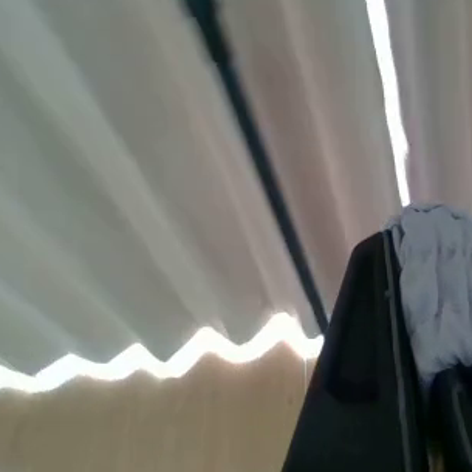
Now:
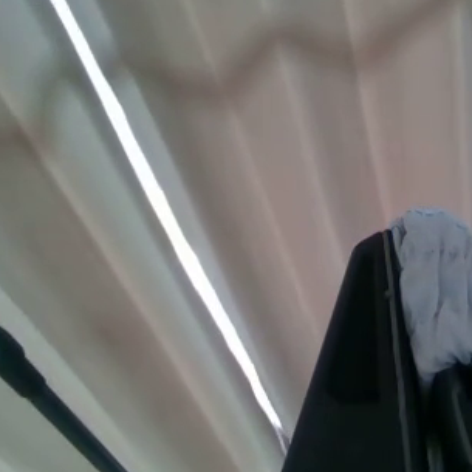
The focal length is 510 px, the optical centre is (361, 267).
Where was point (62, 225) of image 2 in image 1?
out of view
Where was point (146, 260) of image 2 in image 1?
out of view
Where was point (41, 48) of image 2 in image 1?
out of view
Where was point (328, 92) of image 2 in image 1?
out of view
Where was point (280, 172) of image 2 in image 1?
out of view
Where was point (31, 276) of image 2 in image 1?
out of view
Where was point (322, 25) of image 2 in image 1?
out of view
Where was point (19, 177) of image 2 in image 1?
out of view
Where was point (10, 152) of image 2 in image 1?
out of view
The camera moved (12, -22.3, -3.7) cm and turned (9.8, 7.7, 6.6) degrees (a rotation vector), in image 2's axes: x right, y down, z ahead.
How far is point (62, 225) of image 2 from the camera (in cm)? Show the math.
Same point in image 1: out of view, so can't triangulate
Depth ≈ 63.6 cm
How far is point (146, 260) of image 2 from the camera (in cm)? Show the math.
Same point in image 1: out of view, so can't triangulate
Depth ≈ 65.5 cm
